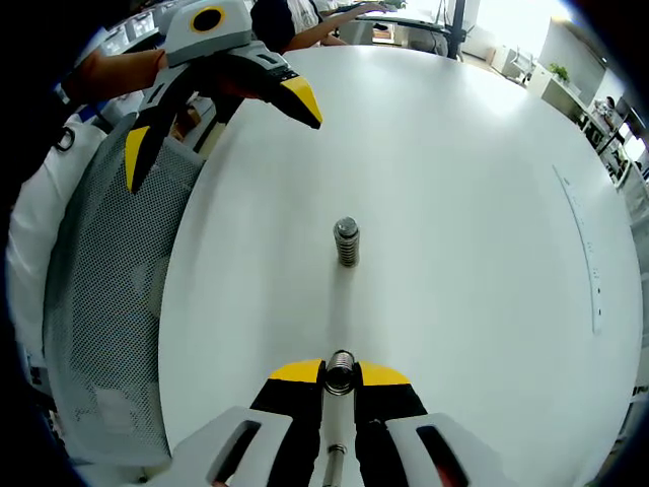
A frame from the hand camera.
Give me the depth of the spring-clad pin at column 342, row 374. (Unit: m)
0.099 m

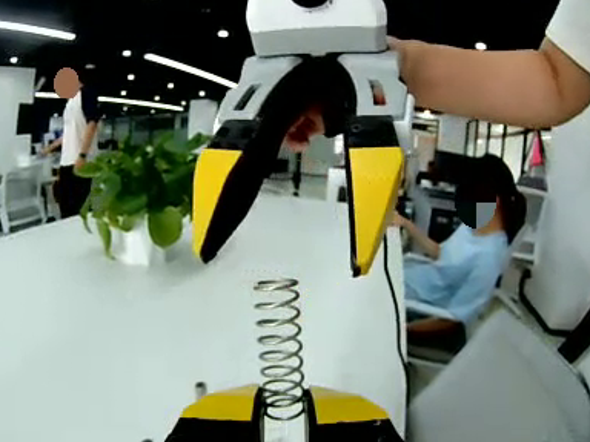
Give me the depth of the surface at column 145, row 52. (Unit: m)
4.595 m

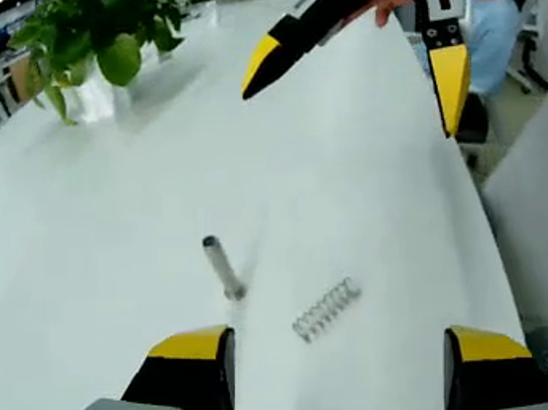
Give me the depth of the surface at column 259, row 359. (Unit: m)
0.205 m

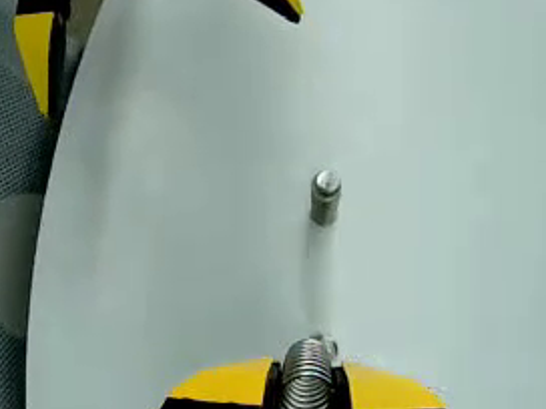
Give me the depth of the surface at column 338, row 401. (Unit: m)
0.101 m

